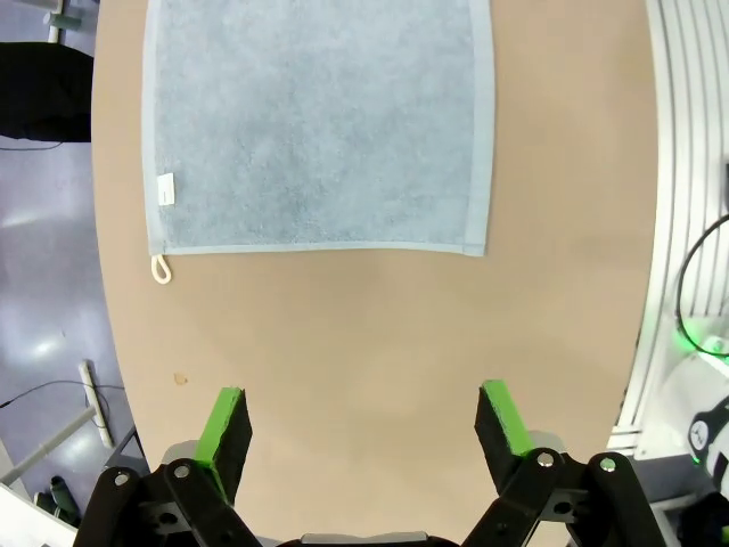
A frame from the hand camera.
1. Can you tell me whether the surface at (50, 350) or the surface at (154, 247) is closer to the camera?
the surface at (154, 247)
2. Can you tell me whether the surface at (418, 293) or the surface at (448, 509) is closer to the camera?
the surface at (418, 293)
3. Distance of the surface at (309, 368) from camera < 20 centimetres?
nope
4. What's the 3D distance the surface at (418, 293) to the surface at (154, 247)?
approx. 28.3 centimetres
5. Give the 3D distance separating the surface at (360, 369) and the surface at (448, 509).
approx. 21.6 centimetres
